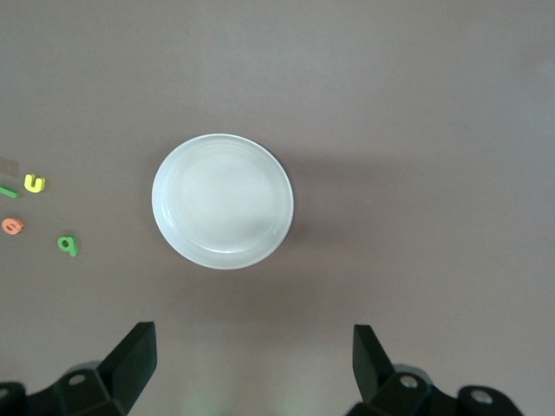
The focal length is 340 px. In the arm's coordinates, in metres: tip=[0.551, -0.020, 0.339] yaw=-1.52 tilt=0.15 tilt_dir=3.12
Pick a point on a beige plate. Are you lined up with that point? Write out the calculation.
Beige plate: pixel (223, 201)
Going straight down, the gripper lands at: (271, 189)
Offset right in the image ≈ -0.072 m
Offset up in the image ≈ -0.018 m
Image right, in the arm's axes = (cos(yaw), sin(yaw)) = (cos(-1.52), sin(-1.52)) = (0.051, -0.999)
Image up, in the arm's axes = (-sin(yaw), cos(yaw)) = (0.999, 0.051)
Move = offset right × image right + offset up × image up = -0.072 × (0.051, -0.999) + (-0.018) × (0.999, 0.051) = (-0.022, 0.071) m
Goal = tip + move = (0.551, -0.020) + (-0.022, 0.071) = (0.529, 0.051) m
Distance to move = √((-0.022)² + 0.071²) = 0.074 m
Lined up (within 0.02 m)? 0.074 ≥ 0.02, so no
